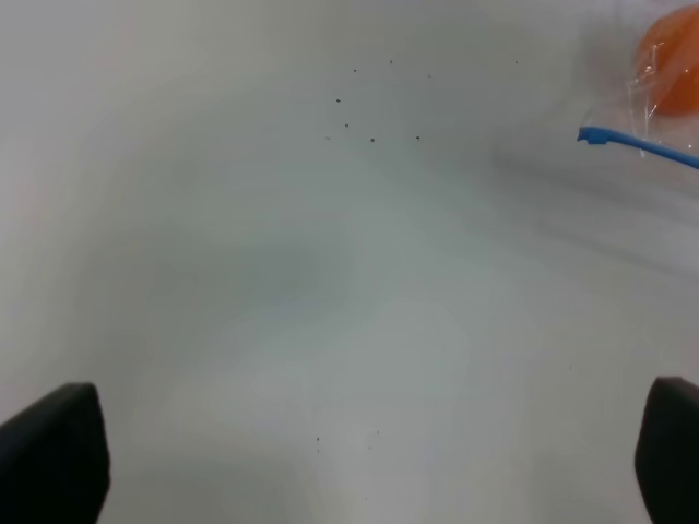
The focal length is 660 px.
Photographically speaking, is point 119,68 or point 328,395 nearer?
point 328,395

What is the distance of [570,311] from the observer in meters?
0.404

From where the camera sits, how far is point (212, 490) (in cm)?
34.2

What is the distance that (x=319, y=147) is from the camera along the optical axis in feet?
1.531

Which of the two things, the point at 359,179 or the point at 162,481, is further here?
the point at 359,179

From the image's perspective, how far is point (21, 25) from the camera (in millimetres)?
519

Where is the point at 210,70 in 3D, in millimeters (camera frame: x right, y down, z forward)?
(-104, -142, 503)

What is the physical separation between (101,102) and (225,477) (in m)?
0.288

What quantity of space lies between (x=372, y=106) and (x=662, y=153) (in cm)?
20.7

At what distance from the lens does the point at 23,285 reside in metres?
0.401

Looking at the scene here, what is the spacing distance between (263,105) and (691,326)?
0.319m

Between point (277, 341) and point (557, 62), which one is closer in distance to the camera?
point (277, 341)

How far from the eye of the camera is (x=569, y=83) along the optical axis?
508mm

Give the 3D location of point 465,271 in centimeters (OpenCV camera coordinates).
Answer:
(7.4, 0.8, 41.7)

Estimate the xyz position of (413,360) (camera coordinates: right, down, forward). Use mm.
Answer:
(38, 59, 383)

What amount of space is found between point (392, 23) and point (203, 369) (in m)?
0.322

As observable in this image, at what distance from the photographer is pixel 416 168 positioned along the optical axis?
0.460 metres

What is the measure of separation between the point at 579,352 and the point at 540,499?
0.296 feet

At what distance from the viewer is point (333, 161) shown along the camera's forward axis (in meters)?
0.461

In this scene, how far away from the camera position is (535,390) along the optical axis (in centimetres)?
37.6

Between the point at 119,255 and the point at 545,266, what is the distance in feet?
0.874
